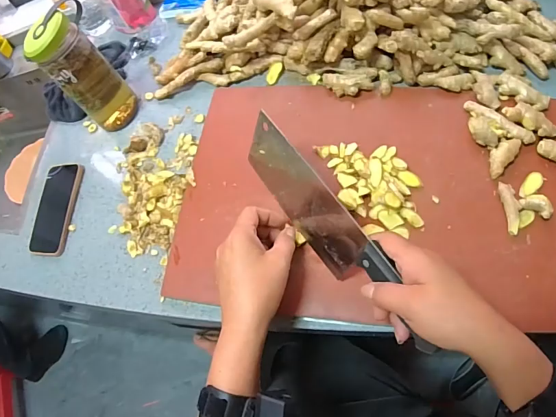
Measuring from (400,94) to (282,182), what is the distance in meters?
0.207

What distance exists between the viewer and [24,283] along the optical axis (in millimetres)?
556

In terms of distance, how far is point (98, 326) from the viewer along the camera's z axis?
4.512 feet

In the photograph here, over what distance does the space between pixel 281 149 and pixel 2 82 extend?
2.790 ft

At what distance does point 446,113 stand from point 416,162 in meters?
0.081

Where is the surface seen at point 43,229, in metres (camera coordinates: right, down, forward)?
(-0.355, 0.031, 0.566)

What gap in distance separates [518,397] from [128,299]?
447 millimetres

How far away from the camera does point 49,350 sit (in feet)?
4.442

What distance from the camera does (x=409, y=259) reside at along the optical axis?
0.328m

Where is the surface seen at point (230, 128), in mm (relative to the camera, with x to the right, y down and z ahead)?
(-63, -106, 551)

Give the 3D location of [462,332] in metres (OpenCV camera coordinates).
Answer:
(0.140, 0.095, 0.289)

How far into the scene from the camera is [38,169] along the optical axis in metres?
0.632

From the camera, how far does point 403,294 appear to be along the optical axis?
316mm

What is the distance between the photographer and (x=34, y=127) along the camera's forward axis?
3.303ft

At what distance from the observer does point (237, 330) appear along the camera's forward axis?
0.368m

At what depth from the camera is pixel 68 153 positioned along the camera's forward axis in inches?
24.86
